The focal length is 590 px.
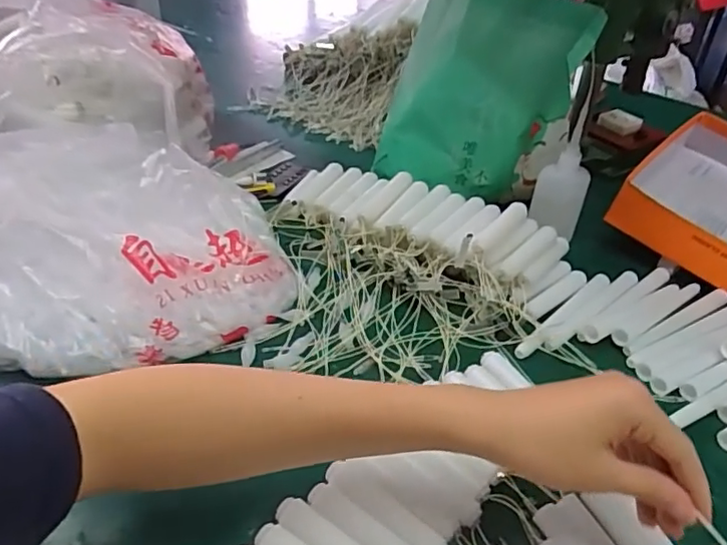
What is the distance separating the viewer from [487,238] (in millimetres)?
534

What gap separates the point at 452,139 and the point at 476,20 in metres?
0.116

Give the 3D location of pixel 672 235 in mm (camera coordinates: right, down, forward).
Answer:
(304, -36, 560)

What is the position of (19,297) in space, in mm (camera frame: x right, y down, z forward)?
(-268, 21, 486)

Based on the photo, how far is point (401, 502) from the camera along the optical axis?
0.357 metres

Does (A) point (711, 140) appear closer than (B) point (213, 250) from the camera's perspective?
No

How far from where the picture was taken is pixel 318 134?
863 millimetres

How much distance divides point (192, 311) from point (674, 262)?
0.474m

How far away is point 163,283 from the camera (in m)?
0.490

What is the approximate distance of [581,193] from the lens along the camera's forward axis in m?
0.595

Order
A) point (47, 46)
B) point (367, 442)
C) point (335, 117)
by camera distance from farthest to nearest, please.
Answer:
point (335, 117)
point (47, 46)
point (367, 442)

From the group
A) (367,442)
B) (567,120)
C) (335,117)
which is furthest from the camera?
(335,117)

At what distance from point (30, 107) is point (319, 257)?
348mm

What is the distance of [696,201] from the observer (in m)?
0.676

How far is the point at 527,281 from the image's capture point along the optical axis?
0.538m

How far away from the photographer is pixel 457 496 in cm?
36.3

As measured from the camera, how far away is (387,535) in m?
0.342

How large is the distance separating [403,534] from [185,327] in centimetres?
24.5

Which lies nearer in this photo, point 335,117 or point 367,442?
point 367,442

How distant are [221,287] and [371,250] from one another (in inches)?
5.82

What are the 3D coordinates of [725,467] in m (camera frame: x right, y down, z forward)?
(0.270, 0.145, 0.409)

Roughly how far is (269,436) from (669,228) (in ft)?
1.483
